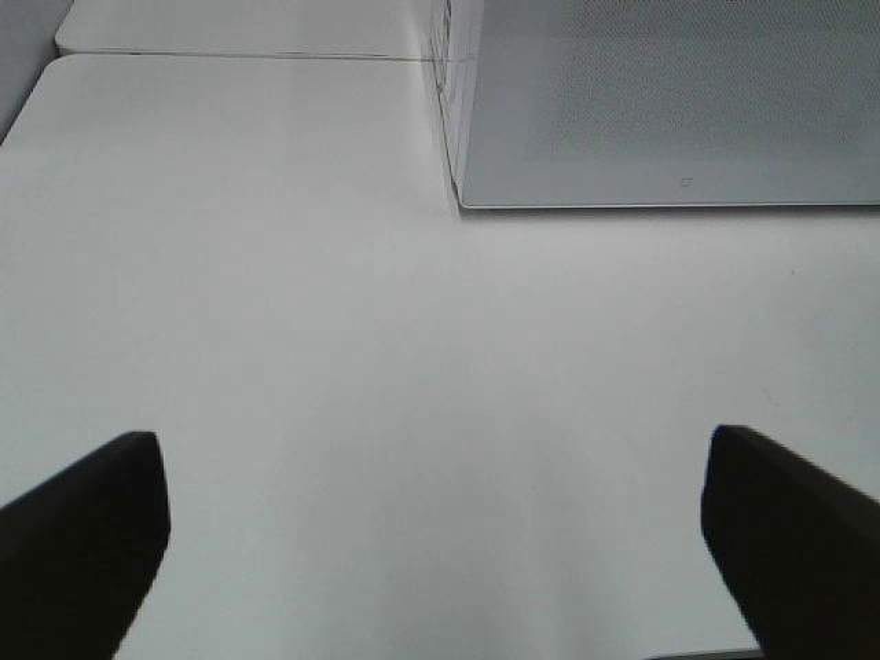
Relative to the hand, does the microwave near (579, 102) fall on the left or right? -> It's right for the microwave near (579, 102).
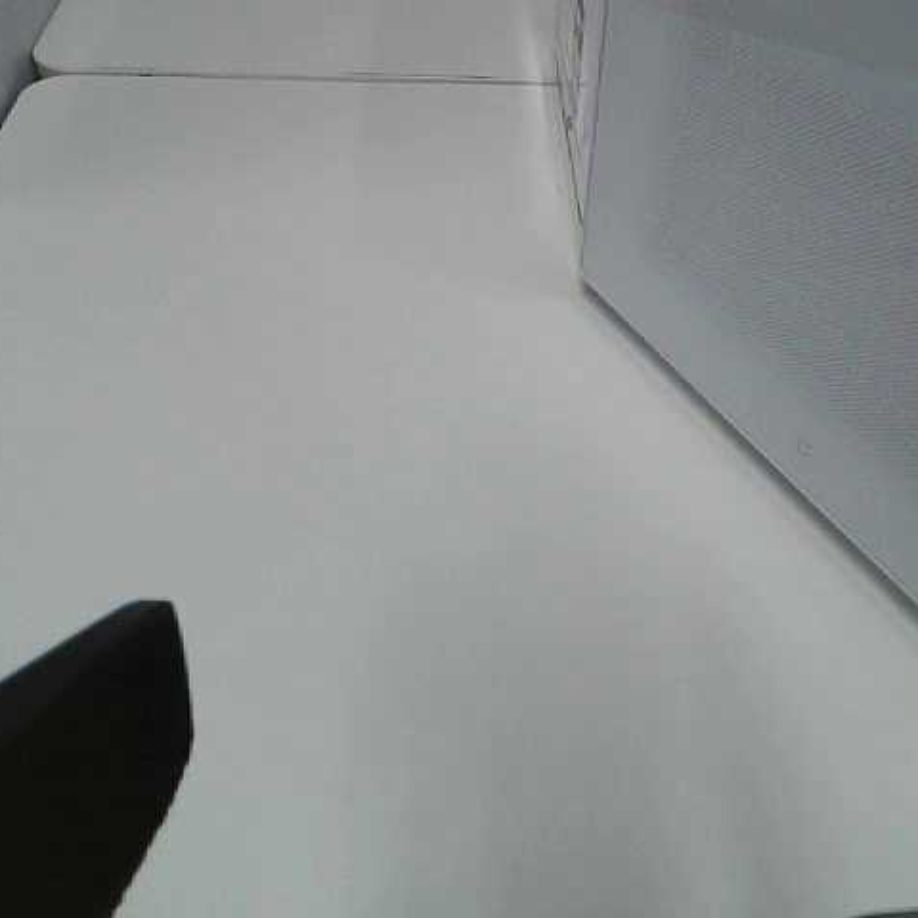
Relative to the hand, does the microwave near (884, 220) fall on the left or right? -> It's right for the microwave near (884, 220).
